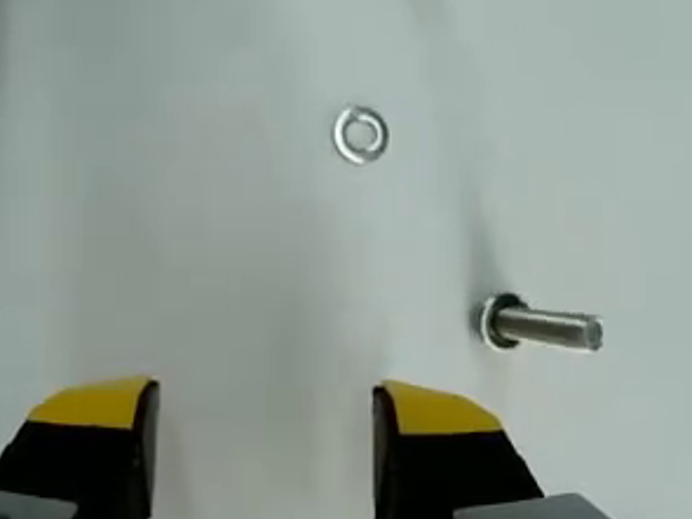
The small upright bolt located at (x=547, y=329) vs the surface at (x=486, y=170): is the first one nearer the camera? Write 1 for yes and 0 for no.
1

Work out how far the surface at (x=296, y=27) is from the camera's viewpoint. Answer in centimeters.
16.7

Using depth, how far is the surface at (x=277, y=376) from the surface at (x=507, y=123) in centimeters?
12.3

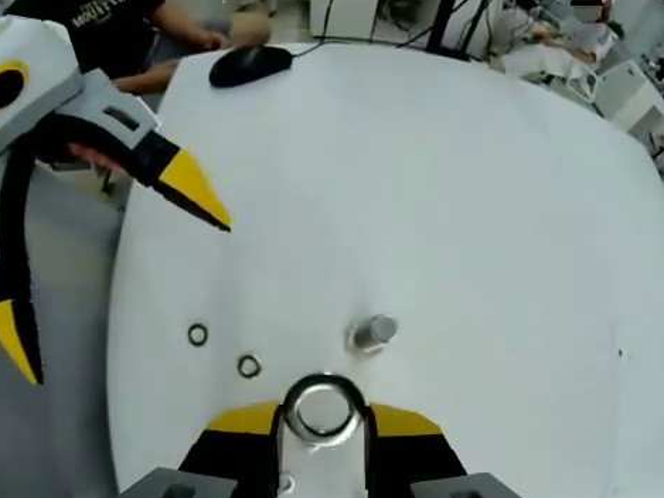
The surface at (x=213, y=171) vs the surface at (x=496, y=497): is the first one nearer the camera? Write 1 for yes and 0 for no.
0

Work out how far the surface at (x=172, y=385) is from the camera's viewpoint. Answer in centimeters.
20.1

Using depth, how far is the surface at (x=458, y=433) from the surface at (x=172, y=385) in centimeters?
24.4

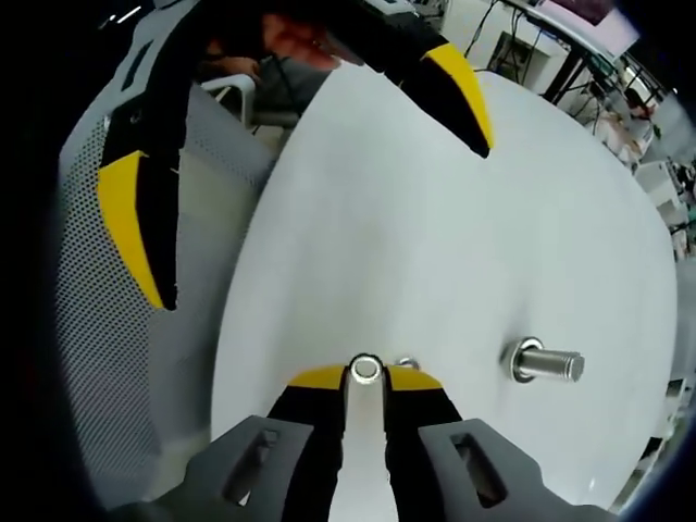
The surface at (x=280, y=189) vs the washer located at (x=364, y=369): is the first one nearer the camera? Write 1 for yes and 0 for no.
0

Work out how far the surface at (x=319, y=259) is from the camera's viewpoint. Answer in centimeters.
16.0

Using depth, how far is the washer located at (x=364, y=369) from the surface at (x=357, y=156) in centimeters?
16.2

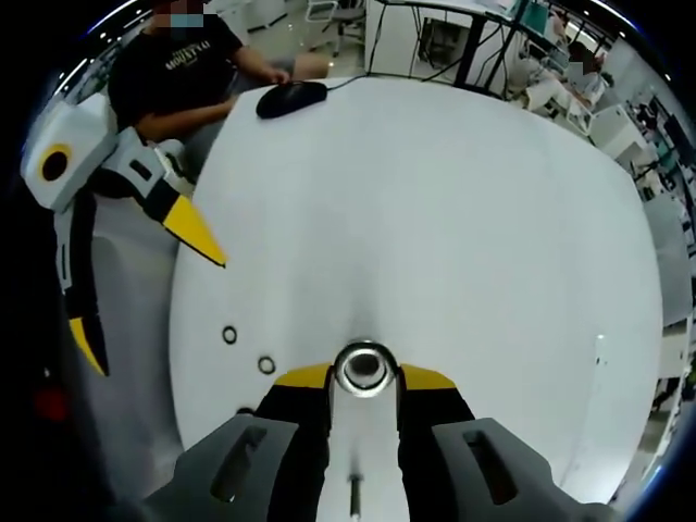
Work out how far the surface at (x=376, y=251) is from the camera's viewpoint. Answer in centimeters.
22.0

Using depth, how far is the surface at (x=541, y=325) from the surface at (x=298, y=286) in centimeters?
27.2

